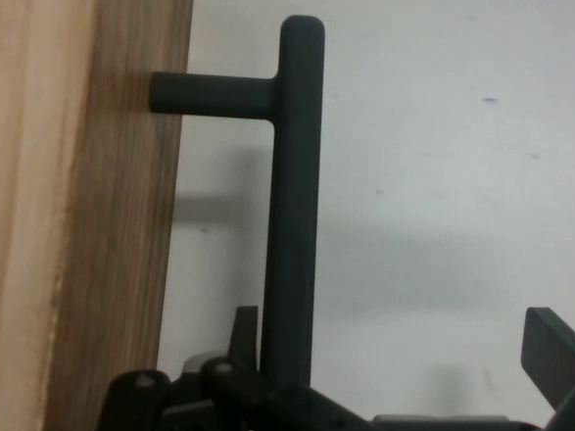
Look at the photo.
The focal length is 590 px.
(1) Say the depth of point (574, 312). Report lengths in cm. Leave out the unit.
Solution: 24
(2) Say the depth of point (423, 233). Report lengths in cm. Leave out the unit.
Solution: 25
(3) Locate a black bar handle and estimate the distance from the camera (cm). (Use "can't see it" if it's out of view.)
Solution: (290, 178), 16 centimetres
